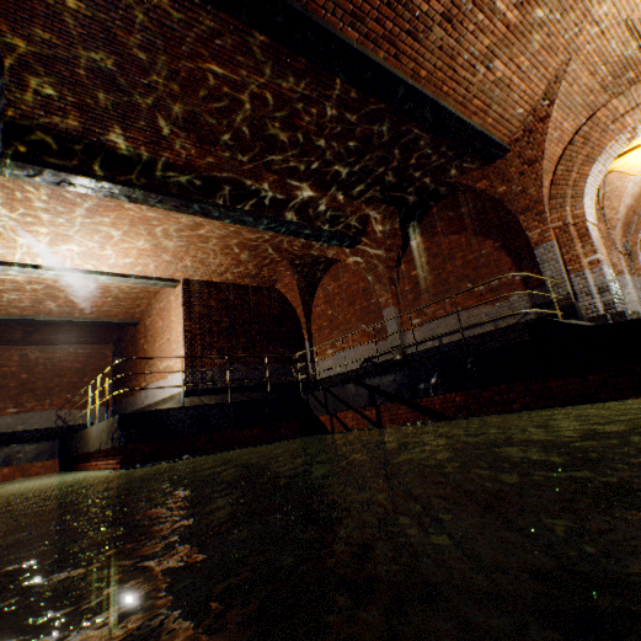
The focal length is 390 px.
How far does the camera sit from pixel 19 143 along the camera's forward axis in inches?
274

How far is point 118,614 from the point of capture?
862 cm

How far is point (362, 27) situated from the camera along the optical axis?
5.41m

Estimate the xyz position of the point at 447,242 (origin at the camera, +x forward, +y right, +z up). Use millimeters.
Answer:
(11007, 3683, 2256)

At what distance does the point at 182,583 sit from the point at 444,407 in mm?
7007

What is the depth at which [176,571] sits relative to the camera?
30.7 feet

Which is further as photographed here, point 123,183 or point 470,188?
point 470,188

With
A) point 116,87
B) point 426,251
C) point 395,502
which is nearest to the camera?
point 116,87

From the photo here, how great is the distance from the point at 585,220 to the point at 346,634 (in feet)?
32.9

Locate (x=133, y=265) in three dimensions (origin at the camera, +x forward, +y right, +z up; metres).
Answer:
(12.39, -5.70, 1.75)

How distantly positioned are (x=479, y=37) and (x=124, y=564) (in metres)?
12.1

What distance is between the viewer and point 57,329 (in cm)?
1835

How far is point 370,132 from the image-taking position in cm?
782

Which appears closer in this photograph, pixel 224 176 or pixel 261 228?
pixel 224 176

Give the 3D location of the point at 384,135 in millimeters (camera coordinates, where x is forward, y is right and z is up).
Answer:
(7952, 1365, 3892)

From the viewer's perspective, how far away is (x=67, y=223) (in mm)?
10085

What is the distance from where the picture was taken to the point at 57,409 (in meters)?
19.2

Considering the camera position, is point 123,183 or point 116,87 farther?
point 123,183

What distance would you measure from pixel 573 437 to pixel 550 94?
6.49 meters

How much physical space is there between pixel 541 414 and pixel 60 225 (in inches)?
458

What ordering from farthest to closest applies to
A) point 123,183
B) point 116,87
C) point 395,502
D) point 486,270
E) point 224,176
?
point 486,270 > point 395,502 > point 224,176 > point 123,183 > point 116,87

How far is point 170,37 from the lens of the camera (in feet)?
18.0

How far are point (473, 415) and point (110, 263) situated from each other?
10839 mm
